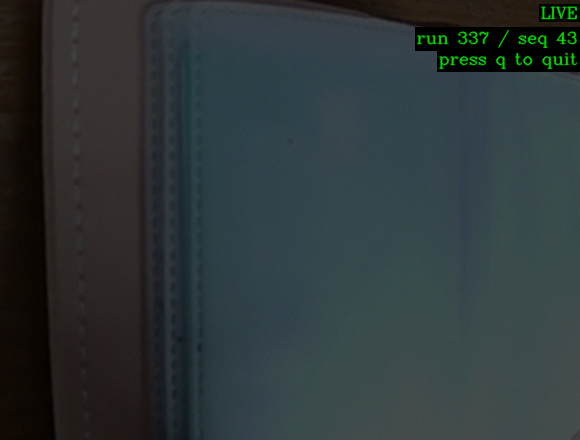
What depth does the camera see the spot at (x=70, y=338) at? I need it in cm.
I'd say 8.2 cm.
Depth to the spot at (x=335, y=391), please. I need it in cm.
10.6 cm, roughly.
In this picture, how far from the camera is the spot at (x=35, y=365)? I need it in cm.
I'd estimate 8.3 cm.
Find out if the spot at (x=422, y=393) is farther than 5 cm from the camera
yes
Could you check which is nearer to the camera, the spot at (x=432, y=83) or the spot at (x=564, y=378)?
The spot at (x=432, y=83) is nearer.
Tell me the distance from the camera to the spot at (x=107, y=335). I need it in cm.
Its depth is about 8.4 cm.
